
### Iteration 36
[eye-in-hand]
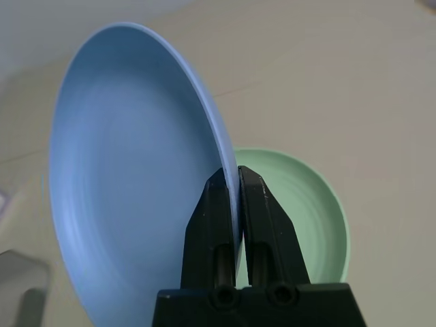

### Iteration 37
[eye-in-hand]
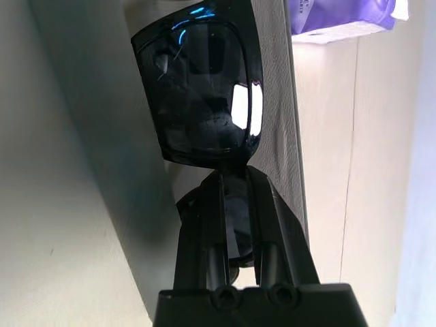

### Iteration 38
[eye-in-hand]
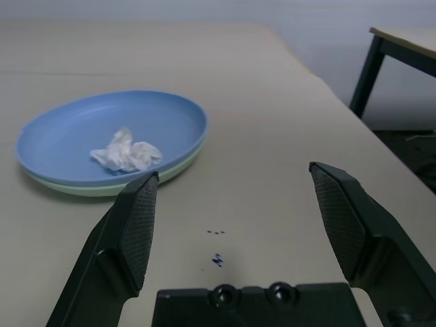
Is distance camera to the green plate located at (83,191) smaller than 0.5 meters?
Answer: yes
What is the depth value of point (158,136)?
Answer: 0.318 meters
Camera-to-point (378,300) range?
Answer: 0.084 meters
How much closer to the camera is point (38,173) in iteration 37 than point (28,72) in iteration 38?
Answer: 0.385 meters
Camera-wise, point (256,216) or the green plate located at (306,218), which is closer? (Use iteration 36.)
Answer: point (256,216)
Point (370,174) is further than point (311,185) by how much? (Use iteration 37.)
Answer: 0.111 meters
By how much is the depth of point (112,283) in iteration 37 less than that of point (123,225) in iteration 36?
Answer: 0.078 meters
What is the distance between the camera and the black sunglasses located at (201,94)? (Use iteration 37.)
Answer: 0.107 meters
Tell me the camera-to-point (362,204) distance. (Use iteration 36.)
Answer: 0.226 meters
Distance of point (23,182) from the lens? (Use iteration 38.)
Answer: 0.256 meters
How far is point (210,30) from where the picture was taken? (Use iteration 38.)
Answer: 0.845 meters
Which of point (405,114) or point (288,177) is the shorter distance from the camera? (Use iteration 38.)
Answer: point (288,177)
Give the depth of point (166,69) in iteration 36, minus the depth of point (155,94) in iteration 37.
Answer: 0.048 meters
